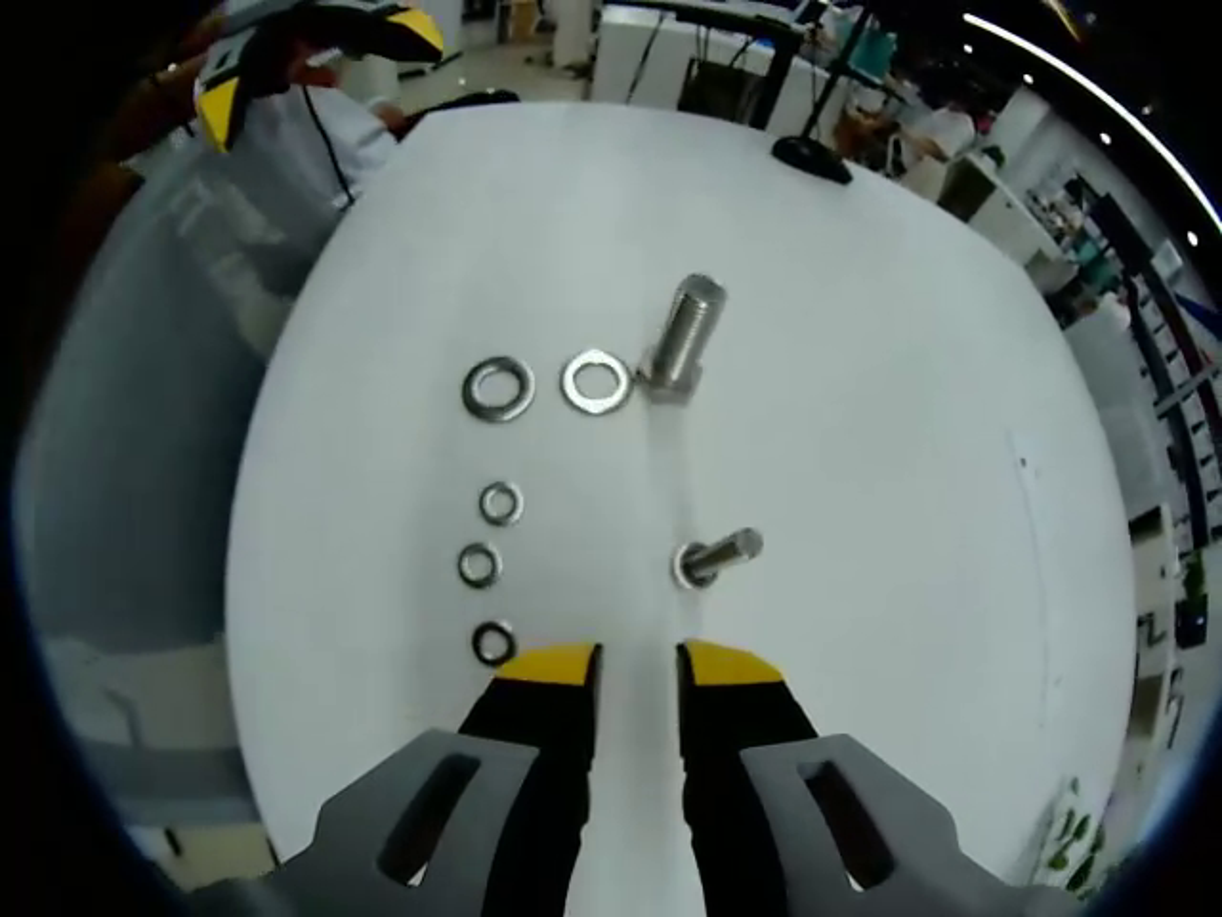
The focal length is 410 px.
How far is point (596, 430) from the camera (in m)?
0.185
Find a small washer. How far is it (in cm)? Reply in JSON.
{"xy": [503, 488], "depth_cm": 16.8}
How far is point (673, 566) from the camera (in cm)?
16.6
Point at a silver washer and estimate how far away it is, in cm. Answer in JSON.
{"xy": [596, 358], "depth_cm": 19.8}
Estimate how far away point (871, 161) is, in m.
1.284
